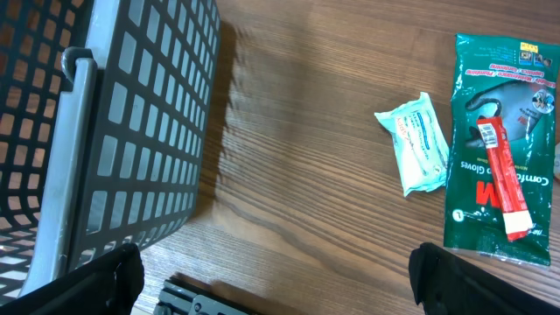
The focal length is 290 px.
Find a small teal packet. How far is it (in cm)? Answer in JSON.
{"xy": [411, 123], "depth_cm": 36.0}
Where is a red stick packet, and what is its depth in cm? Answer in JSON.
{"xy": [518, 221], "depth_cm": 34.4}
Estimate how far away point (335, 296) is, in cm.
37.8
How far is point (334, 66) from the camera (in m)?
0.425
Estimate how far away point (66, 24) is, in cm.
41.8
